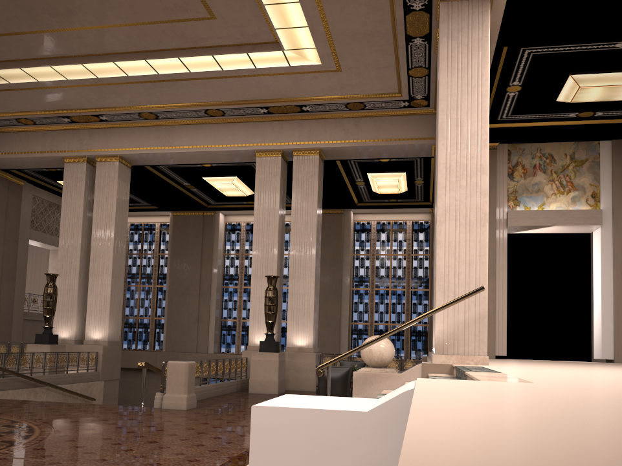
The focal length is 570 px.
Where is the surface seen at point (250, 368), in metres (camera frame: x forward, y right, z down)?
(13.05, -1.41, 3.16)

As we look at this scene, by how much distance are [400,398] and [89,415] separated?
675cm

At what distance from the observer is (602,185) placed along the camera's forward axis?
45.7ft

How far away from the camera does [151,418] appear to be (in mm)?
8226

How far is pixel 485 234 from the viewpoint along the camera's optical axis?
789 centimetres

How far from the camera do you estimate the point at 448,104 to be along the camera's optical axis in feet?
27.4

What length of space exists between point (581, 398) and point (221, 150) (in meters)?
14.2

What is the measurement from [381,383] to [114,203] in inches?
441

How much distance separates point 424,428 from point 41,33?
43.7 ft

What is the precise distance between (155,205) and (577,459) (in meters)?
22.4

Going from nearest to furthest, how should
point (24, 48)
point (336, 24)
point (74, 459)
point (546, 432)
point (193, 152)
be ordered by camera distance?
point (546, 432) → point (74, 459) → point (336, 24) → point (24, 48) → point (193, 152)

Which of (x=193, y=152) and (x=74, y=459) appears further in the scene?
(x=193, y=152)

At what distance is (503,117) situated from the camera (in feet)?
44.0

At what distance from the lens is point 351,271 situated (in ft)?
72.4

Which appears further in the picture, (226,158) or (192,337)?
(192,337)

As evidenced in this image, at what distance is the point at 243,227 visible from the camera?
2331 centimetres

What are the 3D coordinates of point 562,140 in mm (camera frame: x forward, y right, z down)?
(14244, 6140, -2240)

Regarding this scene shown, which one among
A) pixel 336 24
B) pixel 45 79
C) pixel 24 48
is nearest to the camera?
pixel 336 24

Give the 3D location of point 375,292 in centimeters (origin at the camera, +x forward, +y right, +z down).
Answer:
(2177, 249, 229)

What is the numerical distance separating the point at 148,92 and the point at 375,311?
1150 centimetres

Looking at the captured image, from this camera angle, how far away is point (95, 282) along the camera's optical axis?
16024 mm

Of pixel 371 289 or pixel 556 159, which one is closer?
pixel 556 159

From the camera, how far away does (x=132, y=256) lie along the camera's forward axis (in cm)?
2404
